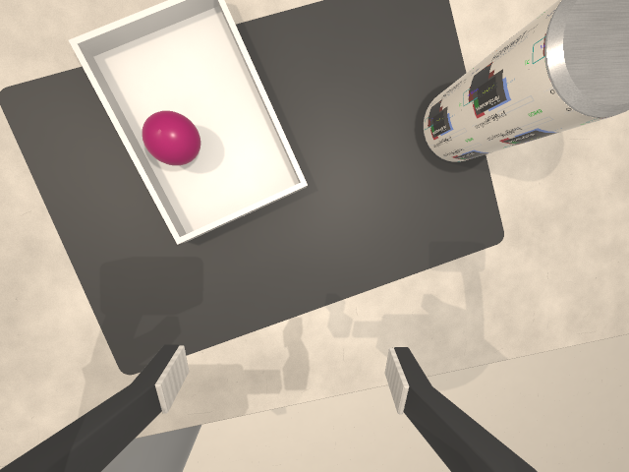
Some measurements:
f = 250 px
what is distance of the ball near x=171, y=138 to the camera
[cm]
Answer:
18.1 cm
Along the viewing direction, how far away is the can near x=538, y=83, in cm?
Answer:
13.1 cm
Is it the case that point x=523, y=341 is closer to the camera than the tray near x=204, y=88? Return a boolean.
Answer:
false
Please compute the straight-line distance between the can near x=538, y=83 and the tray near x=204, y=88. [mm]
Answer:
228 mm
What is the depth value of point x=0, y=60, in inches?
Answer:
8.0 in
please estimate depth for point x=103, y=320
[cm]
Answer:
22.7 cm
